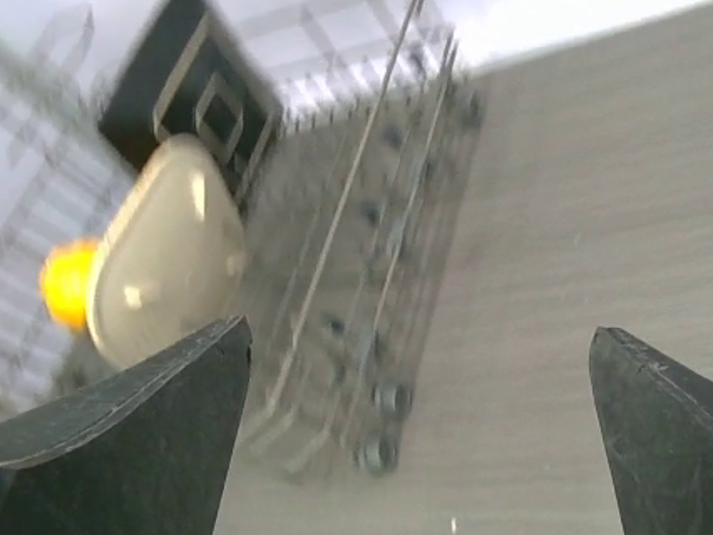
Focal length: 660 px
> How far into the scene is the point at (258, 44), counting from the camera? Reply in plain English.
Its depth is about 0.827 meters.
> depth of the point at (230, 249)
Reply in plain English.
The point at (230, 249) sits about 0.639 meters away.
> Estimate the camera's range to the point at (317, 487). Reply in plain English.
Its depth is about 0.561 meters.
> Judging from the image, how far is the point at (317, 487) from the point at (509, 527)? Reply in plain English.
Roughly 0.177 meters.
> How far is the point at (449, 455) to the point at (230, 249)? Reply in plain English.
Roughly 0.284 meters.
